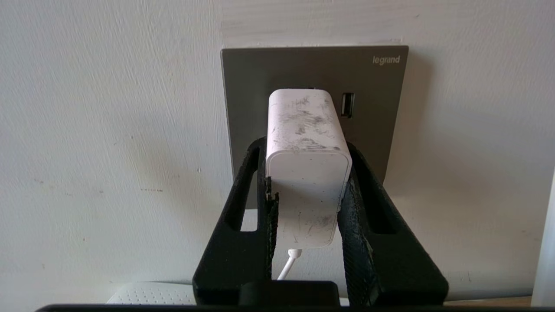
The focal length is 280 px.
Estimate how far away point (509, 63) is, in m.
0.147
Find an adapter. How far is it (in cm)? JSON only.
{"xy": [307, 167], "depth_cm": 10.1}
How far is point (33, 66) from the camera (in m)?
0.141
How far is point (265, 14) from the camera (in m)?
0.135
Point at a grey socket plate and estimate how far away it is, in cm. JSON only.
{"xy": [314, 69], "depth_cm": 13.9}
